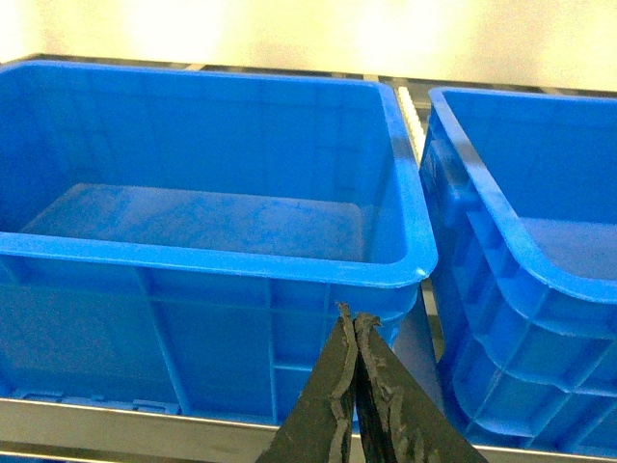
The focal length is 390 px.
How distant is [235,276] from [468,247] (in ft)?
0.600

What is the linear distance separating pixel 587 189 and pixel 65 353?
22.74 inches

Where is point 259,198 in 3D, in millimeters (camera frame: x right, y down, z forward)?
(-74, -57, 519)

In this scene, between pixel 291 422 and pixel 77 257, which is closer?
pixel 291 422

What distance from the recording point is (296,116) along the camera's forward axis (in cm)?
44.9

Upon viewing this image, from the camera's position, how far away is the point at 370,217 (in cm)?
39.7

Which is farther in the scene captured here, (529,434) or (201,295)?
(529,434)

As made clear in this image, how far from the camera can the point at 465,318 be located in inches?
11.03

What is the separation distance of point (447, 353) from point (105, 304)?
250mm

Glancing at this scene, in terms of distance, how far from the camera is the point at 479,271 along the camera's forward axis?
258mm

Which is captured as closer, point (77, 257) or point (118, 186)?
point (77, 257)

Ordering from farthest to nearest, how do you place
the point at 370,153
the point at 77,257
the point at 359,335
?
the point at 370,153, the point at 77,257, the point at 359,335

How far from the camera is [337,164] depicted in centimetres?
48.3

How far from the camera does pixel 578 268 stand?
1.470 feet

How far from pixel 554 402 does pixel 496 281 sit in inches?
3.30

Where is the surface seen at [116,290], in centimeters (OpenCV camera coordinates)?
(-10.4, 2.6, 19.9)

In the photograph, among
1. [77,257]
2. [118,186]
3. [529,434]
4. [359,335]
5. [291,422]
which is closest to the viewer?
[291,422]

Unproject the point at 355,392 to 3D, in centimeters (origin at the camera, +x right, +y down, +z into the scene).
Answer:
(0.9, 3.2, 8.1)

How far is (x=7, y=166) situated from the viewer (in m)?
0.420

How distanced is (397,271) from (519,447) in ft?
0.590

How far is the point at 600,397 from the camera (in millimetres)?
226

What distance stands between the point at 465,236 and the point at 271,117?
27.4 cm

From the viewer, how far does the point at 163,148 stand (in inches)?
19.24
